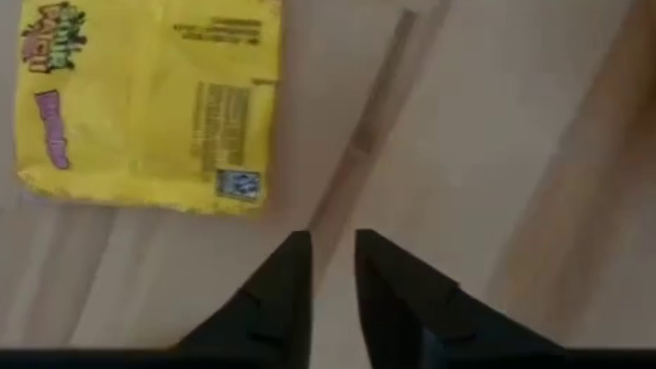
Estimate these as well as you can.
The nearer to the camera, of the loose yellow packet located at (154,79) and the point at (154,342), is the loose yellow packet located at (154,79).
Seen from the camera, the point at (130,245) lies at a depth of 14.3cm.
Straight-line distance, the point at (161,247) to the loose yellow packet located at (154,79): 5.3cm.
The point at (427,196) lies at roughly 13.5cm from the camera.
